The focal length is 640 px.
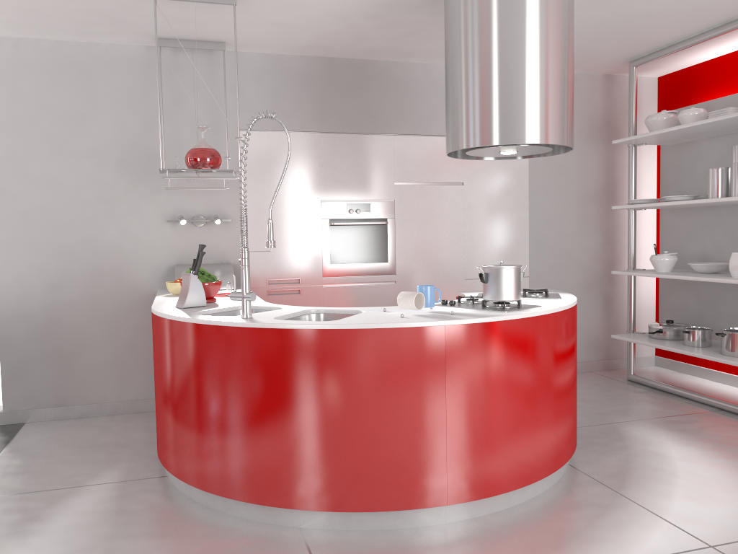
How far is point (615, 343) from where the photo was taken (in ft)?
18.8

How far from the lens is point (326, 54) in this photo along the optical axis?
480 centimetres

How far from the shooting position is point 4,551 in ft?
8.42

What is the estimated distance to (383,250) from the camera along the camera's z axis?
5072 millimetres

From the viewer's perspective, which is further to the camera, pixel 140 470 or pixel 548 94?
pixel 140 470

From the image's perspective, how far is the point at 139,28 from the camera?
4.13m

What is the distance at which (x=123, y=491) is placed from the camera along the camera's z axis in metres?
3.16

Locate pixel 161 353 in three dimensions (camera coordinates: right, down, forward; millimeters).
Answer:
(-1019, 374, 3144)

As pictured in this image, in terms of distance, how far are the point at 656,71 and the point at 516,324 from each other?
3796 millimetres

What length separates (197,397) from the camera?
2888 mm

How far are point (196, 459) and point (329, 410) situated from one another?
751 mm

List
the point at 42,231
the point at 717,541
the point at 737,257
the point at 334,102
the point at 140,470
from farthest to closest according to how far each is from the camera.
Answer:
the point at 334,102
the point at 42,231
the point at 737,257
the point at 140,470
the point at 717,541

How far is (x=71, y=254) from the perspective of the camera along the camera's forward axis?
4.43m

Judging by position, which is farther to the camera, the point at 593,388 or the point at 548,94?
the point at 593,388

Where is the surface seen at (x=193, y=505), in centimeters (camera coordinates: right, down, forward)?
(-82, 106, 298)

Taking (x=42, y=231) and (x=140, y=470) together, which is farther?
(x=42, y=231)

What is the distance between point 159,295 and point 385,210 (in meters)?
1.87

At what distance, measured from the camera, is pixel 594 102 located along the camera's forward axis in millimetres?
5541

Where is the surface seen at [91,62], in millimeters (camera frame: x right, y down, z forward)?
(-1907, -1476, 4398)

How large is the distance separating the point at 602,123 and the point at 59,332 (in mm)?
4671

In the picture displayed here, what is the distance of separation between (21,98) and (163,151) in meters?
0.99

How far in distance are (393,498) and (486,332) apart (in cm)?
79

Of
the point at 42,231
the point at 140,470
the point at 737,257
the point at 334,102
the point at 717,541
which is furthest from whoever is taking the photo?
the point at 334,102
